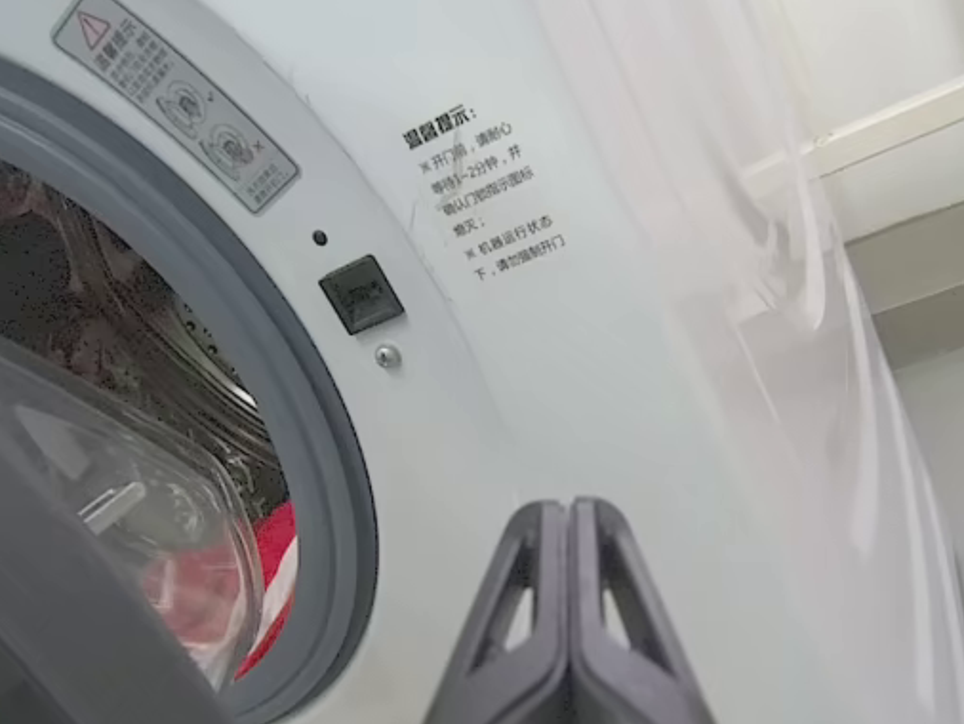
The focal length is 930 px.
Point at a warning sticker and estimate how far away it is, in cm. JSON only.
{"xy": [103, 37], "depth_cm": 28.5}
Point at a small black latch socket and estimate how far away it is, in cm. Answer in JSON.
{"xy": [357, 288], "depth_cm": 30.6}
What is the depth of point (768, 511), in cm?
29.1
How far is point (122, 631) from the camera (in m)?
0.176
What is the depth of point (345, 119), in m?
0.257
